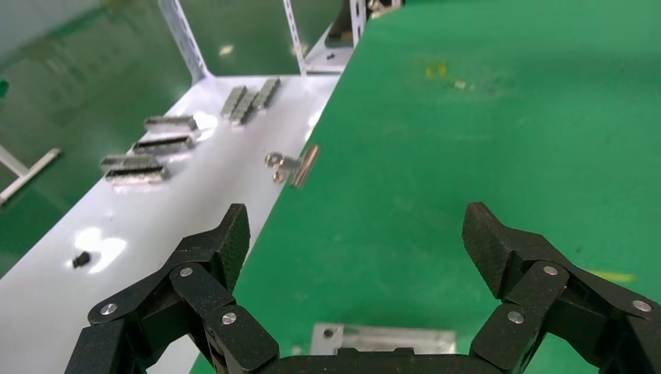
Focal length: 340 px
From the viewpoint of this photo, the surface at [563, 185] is 0.359 metres away.
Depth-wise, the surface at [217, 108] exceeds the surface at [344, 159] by 0.357 metres.
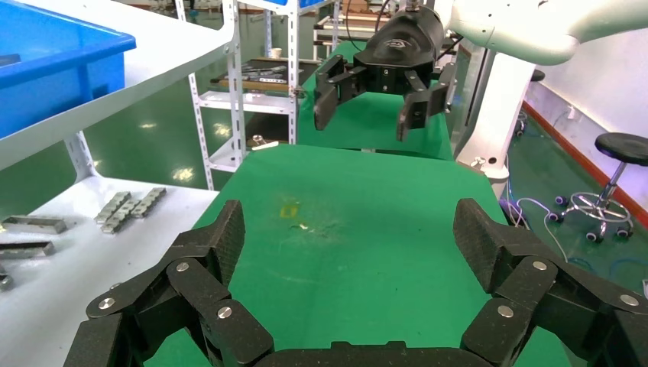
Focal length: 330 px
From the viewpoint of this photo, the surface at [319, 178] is 0.759 metres away.
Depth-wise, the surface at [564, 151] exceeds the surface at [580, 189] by 0.532 metres.
